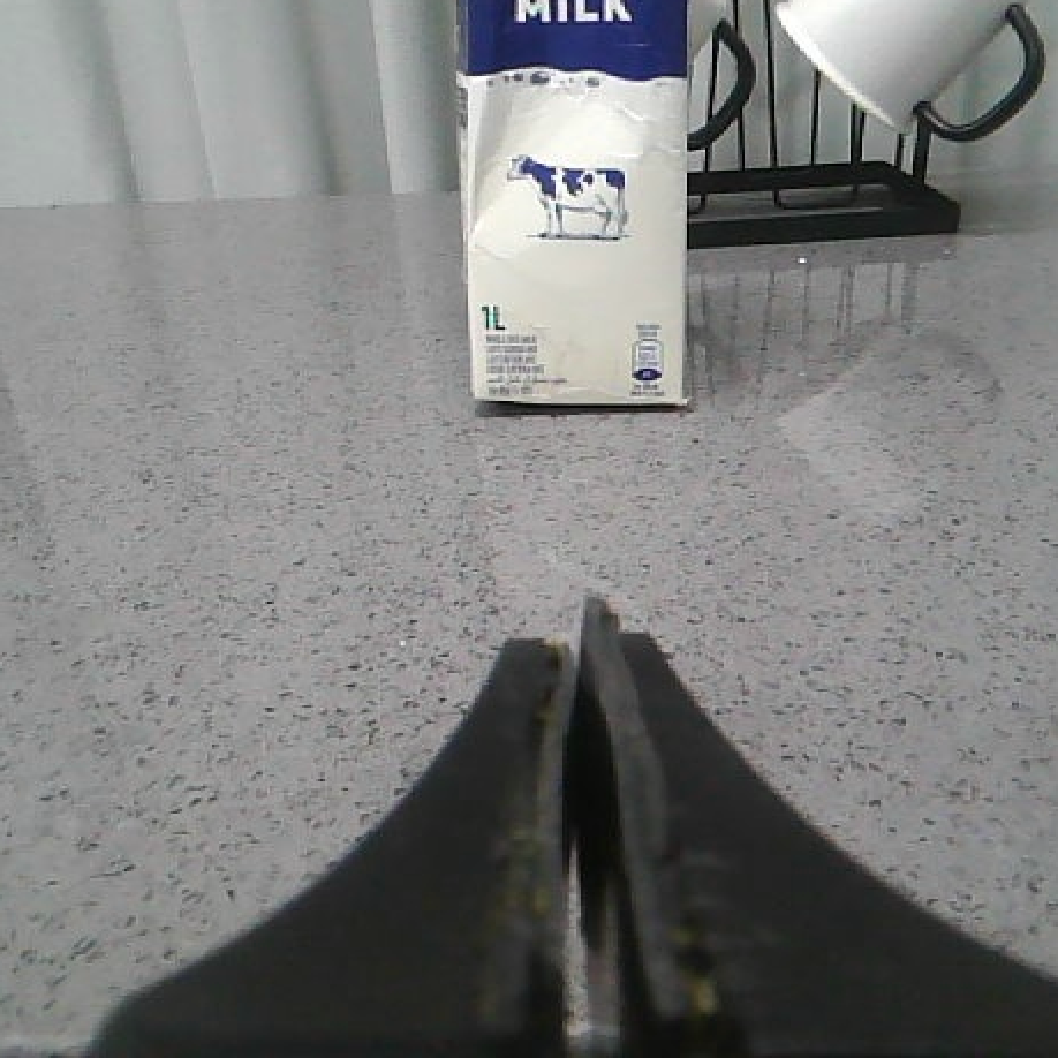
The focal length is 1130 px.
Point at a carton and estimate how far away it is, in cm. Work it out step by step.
Position in the image: (572, 42)
Opposite edges: (462, 178), (683, 178)
Span in pixels = 683 - 462 = 221 px
True span ~ 7.1 cm
Depth = focal length * true span / span in pixels = 1130 * 7.1 / 221 = 36.3 cm
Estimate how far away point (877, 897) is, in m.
0.070
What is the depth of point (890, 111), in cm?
54.9
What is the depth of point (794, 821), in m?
0.080
